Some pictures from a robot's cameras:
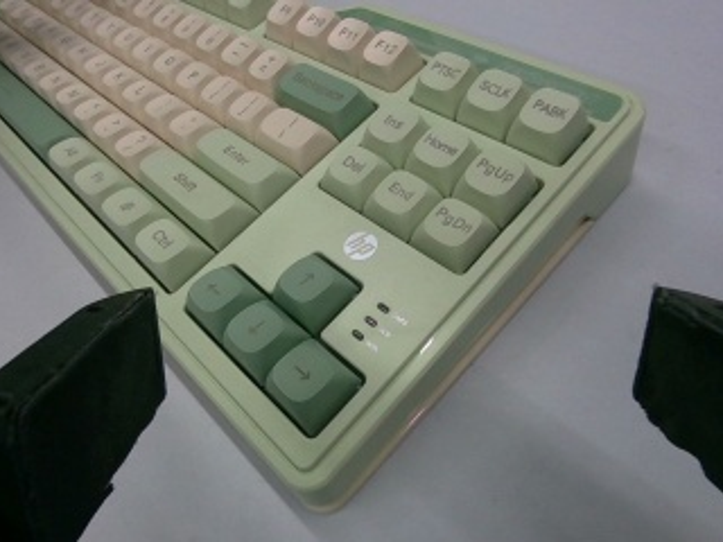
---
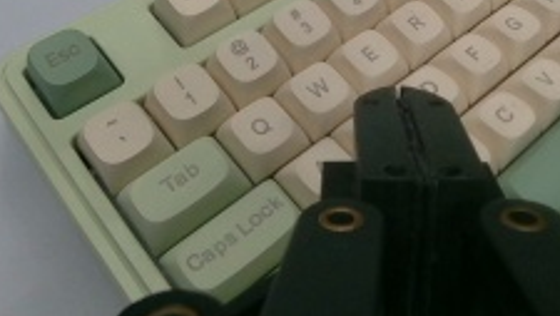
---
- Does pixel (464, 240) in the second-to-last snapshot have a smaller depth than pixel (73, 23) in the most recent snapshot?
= yes
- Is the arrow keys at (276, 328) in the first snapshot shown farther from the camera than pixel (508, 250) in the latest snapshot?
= yes
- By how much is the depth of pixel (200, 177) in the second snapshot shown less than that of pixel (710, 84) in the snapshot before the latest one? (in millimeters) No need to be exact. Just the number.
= 62
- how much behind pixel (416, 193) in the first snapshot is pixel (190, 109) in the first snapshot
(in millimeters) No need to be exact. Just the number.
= 44
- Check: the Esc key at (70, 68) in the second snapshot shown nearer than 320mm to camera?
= yes
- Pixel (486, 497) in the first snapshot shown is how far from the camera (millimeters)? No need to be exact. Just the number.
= 122
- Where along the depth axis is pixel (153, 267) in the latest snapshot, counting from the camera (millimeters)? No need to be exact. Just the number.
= 128
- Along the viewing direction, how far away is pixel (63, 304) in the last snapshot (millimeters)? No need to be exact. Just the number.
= 152
